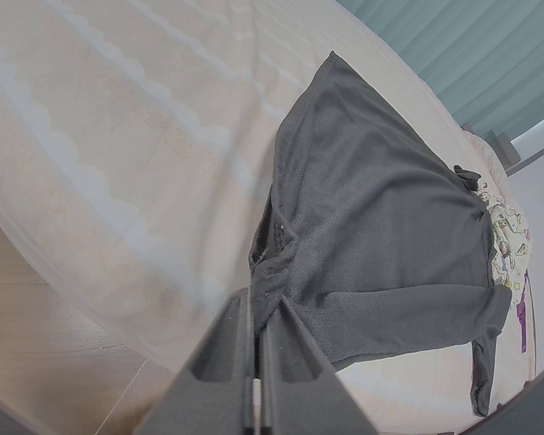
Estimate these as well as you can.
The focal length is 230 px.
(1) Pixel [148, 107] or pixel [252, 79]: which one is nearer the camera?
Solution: pixel [148, 107]
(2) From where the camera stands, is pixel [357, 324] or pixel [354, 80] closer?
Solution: pixel [357, 324]
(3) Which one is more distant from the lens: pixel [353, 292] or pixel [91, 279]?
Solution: pixel [353, 292]
